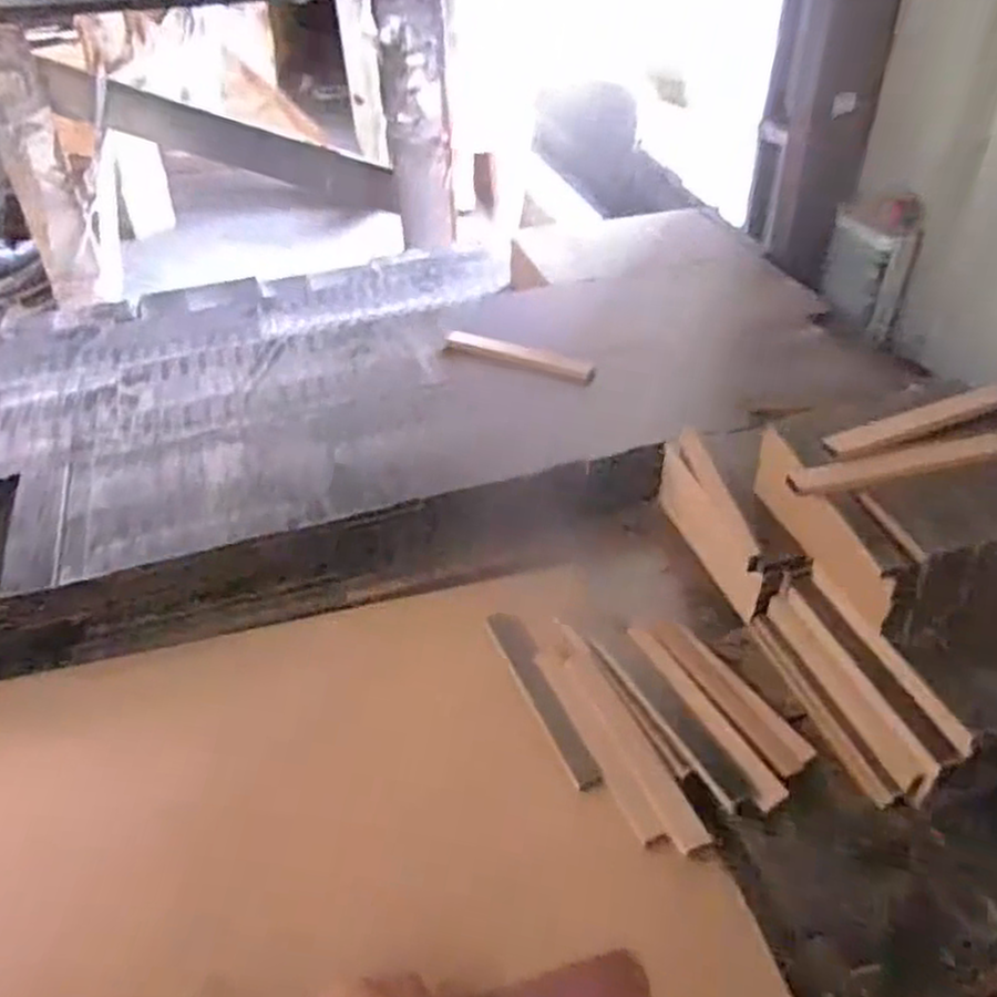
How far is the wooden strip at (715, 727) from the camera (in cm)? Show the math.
Edge pixels: (643, 628), (777, 805)
Actual size ≈ 16.5 cm
Size in pixels = sqrt((777 - 643)^2 + (805 - 628)^2) = 222 px
Focal length ≈ 830 px
Depth = focal length * actual size / size in pixels = 830 * 16.5 / 222 = 61.7 cm
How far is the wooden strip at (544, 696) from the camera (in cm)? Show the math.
Edge pixels: (498, 613), (591, 789)
Actual size ≈ 15.7 cm
Size in pixels = sqrt((591 - 498)^2 + (789 - 613)^2) = 199 px
Depth = focal length * actual size / size in pixels = 830 * 15.7 / 199 = 65.5 cm
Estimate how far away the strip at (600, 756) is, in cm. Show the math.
Edge pixels: (542, 652), (657, 843)
Actual size ≈ 16.5 cm
Size in pixels = sqrt((657 - 542)^2 + (843 - 652)^2) = 223 px
Depth = focal length * actual size / size in pixels = 830 * 16.5 / 223 = 61.4 cm
